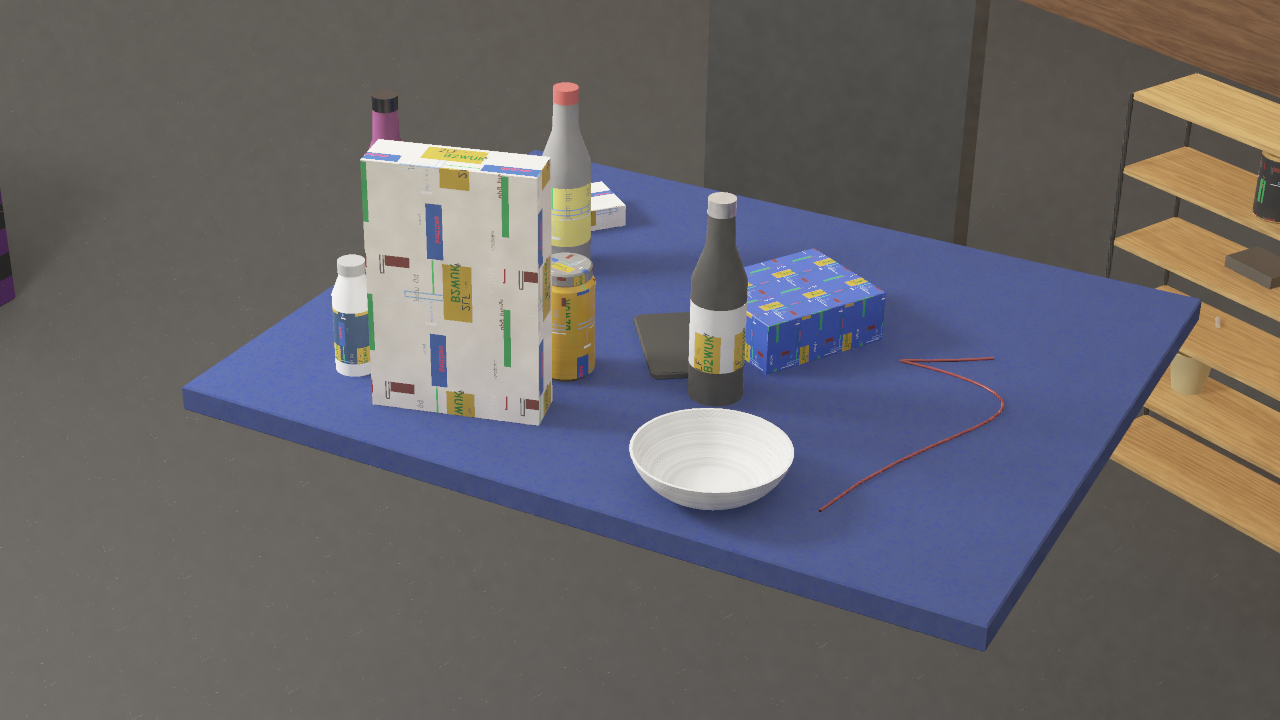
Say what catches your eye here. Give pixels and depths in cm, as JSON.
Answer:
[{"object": "bottle", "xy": [718, 311], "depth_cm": 222.9}]

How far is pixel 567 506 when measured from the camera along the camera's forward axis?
211.5 cm

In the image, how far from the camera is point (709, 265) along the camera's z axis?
2.217m

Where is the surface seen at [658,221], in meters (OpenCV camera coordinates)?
(0.023, -0.176, 2.697)

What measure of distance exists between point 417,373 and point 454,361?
4.6cm

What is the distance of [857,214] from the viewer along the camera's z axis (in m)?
3.869

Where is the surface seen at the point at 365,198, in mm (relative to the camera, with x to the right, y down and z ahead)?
(-279, -164, 2159)

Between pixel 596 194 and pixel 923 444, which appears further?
pixel 596 194

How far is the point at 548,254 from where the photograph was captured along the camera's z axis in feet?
7.186

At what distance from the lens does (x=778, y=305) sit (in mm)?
2361

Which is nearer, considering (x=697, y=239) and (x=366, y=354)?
(x=366, y=354)

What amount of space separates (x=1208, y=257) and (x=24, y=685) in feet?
6.647

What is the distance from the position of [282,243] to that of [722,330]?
243.7 cm

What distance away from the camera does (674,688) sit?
318.2 cm

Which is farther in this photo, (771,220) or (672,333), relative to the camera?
(771,220)

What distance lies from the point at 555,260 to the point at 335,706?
3.610 feet

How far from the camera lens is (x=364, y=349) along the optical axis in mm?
2317

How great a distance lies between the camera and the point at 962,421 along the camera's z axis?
2264 mm
